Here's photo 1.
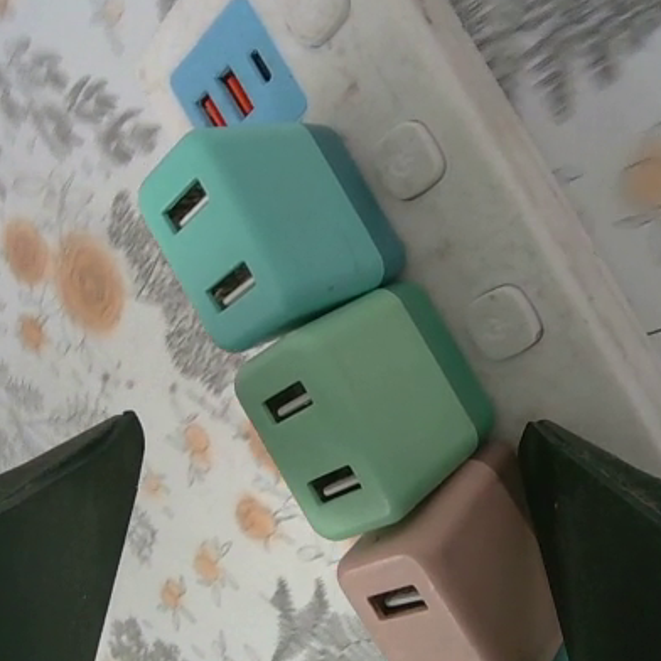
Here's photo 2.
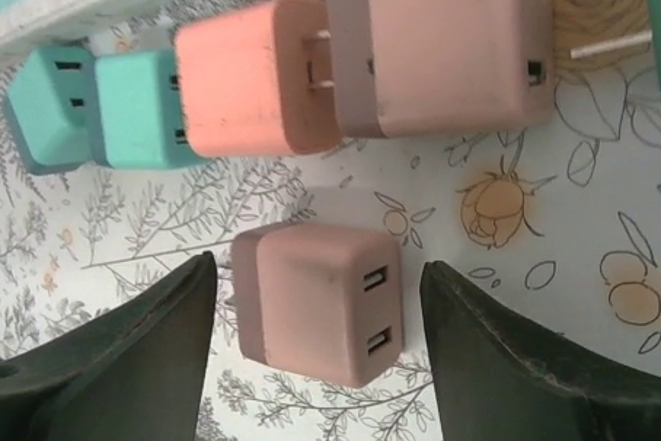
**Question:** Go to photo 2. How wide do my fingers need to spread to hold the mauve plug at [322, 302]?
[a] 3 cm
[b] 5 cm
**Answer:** b

